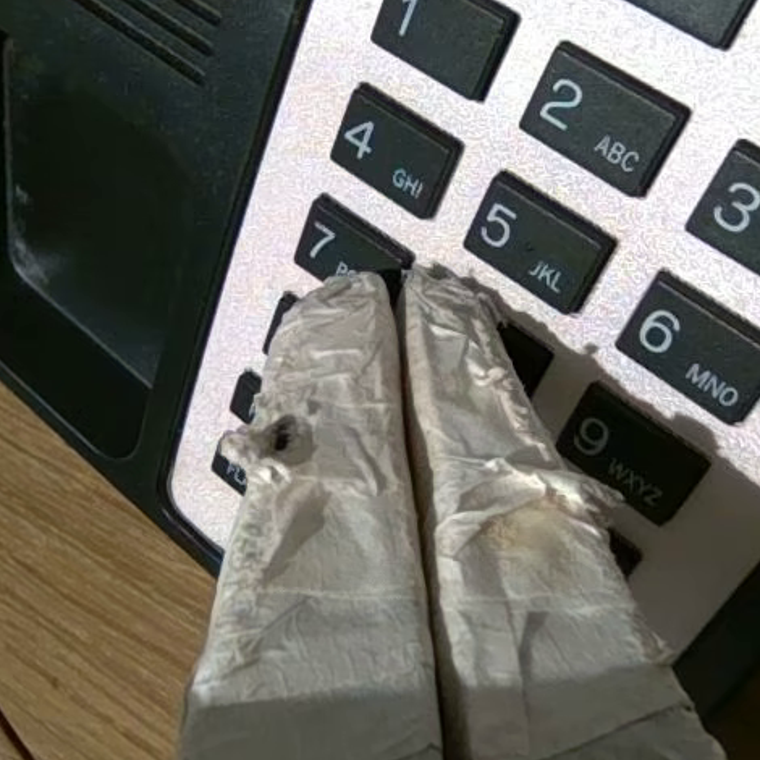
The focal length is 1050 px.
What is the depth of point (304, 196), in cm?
13.0
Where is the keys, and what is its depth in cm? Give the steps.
Position in the image: (603, 117)
Edge pixels: (538, 83), (664, 156)
Span in pixels = √((664 − 538)² + (156 − 83)²) = 146 px
True span ≈ 1.5 cm
Depth = focal length × true span / span in pixels = 1050 × 1.5 / 146 = 10.8 cm
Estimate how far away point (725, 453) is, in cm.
10.8
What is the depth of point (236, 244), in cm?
13.8
